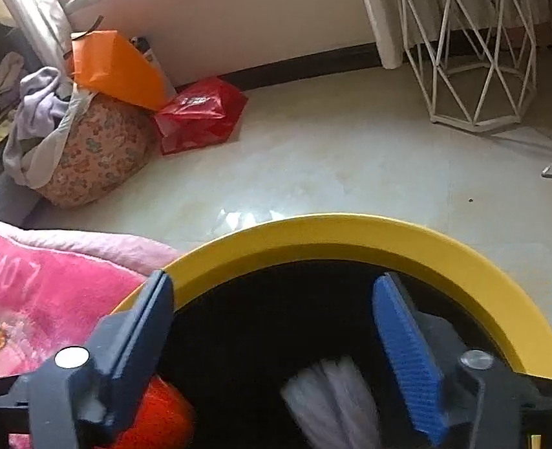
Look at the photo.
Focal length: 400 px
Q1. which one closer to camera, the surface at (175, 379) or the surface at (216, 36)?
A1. surface at (175, 379)

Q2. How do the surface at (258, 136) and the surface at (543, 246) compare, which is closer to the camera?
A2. surface at (543, 246)

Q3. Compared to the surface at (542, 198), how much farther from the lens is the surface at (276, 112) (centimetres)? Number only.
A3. 67.5

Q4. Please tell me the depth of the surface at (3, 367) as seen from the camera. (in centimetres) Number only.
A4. 28.6

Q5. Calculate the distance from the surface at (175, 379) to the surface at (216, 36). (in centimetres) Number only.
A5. 143.4

